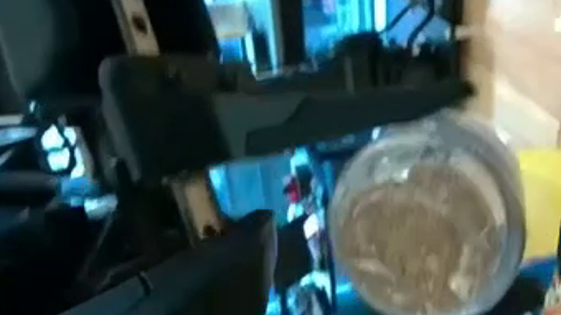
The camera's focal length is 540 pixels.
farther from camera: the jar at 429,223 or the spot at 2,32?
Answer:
spot at 2,32
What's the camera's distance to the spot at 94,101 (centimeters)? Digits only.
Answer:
15.1
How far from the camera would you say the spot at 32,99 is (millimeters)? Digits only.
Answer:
137
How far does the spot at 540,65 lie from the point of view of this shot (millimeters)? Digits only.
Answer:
442
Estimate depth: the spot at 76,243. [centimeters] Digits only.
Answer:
14.2
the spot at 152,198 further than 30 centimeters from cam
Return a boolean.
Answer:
false
